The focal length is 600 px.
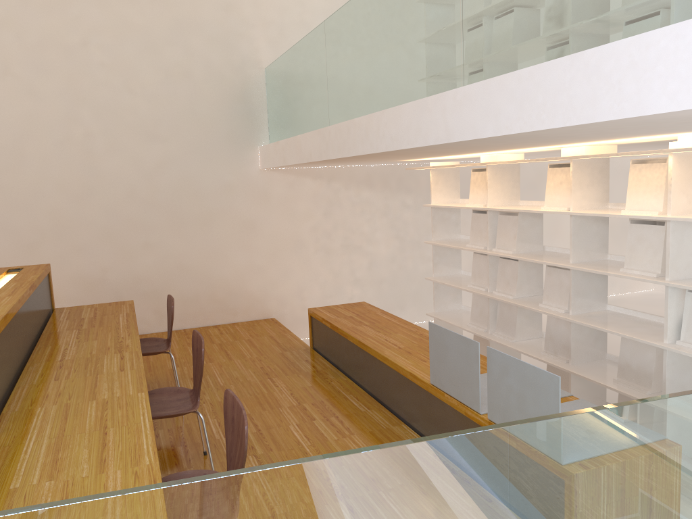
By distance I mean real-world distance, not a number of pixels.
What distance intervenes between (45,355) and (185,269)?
2.94m

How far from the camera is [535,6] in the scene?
2195mm

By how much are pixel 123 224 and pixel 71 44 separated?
1655mm

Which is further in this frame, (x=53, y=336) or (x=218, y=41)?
(x=218, y=41)

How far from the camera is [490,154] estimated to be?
4.61 meters

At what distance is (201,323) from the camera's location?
6.04 metres

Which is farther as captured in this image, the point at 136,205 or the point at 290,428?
the point at 136,205

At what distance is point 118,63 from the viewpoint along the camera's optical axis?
5508mm

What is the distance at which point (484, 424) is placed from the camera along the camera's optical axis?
2663mm

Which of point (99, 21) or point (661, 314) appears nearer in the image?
point (99, 21)

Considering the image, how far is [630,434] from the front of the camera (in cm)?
165

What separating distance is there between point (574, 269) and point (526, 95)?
6.33 ft

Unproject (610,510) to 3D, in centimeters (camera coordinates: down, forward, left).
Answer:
(70, 166, -74)

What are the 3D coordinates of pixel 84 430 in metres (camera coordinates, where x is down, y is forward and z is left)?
(0.58, 2.04, 0.89)

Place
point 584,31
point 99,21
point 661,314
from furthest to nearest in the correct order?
point 661,314, point 99,21, point 584,31

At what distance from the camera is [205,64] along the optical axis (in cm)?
578

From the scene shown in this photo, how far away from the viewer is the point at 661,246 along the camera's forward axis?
3159 millimetres

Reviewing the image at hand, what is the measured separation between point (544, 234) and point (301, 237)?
3.13 metres

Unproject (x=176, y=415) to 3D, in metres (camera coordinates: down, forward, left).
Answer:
(0.71, 2.71, 0.77)

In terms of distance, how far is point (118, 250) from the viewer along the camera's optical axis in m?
5.68

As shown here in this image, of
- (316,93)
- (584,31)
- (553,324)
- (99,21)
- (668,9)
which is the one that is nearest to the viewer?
(668,9)

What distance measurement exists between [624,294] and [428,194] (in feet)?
10.6

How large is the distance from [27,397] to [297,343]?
299cm
